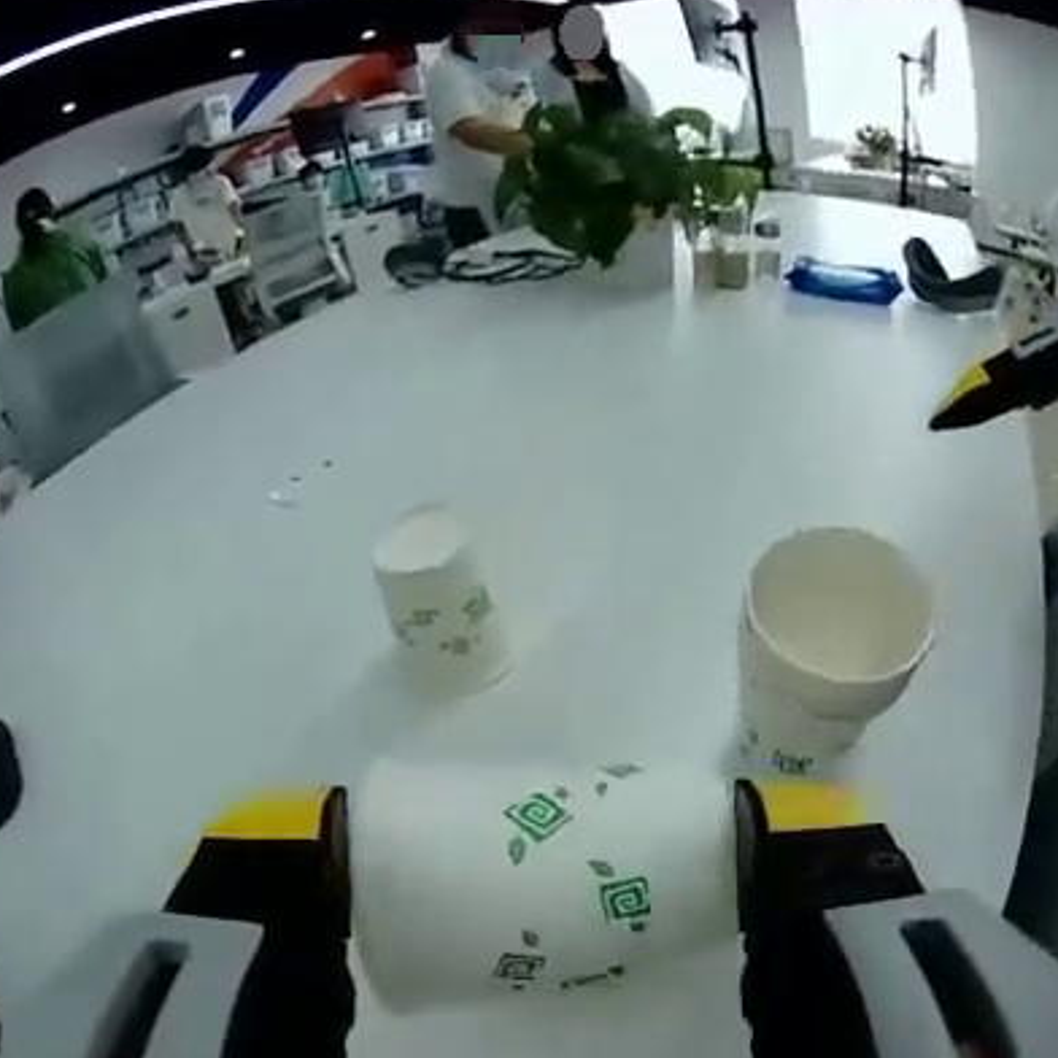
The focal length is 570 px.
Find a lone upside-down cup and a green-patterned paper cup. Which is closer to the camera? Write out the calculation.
Lone upside-down cup: pixel (441, 595), depth ≈ 27.0 cm
Green-patterned paper cup: pixel (543, 886), depth ≈ 9.1 cm
Compare the depths: 9.1 < 27.0
Closer to the camera: green-patterned paper cup
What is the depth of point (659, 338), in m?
0.647
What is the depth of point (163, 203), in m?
3.596
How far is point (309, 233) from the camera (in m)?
2.589
